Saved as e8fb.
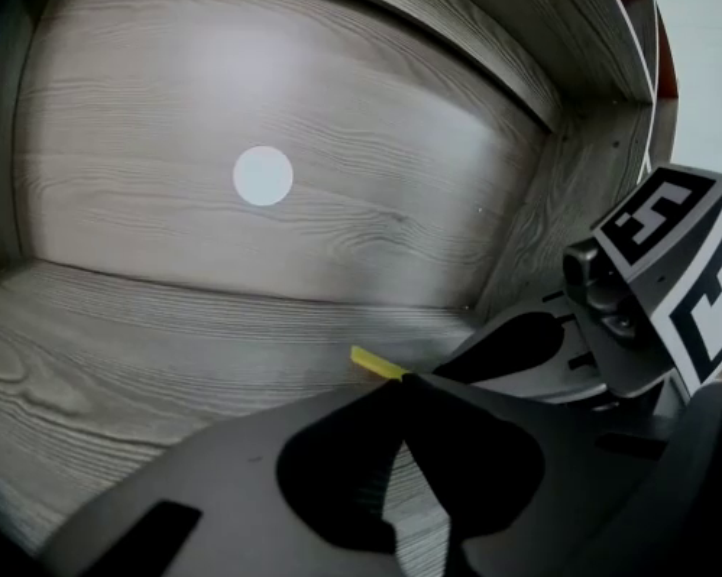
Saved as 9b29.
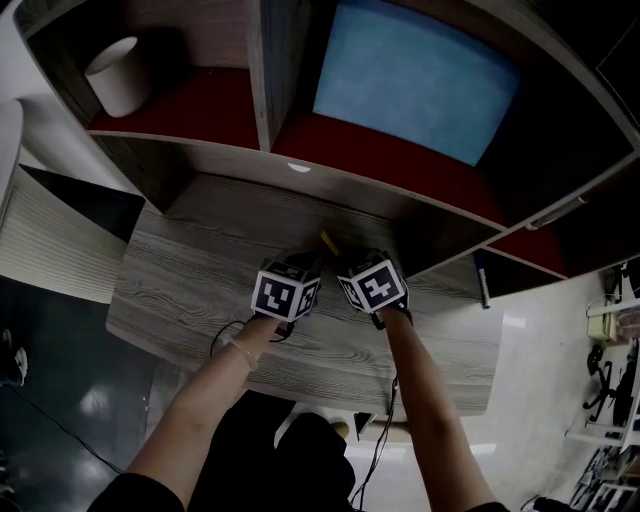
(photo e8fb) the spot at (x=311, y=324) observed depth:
19cm
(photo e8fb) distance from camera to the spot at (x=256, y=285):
20cm
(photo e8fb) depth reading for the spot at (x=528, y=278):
22cm
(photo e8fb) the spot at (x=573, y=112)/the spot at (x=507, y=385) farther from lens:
the spot at (x=573, y=112)
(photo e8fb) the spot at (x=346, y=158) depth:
16cm
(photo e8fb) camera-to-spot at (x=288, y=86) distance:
12cm
